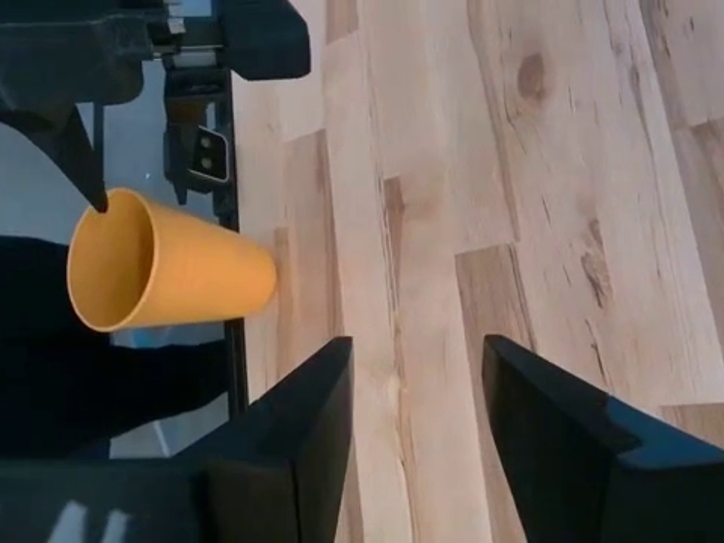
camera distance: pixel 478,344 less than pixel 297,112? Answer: Yes.
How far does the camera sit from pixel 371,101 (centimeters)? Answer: 36.8 cm.
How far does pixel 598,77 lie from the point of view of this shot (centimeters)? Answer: 28.8 cm.
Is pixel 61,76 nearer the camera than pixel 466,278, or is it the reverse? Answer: Pixel 61,76.
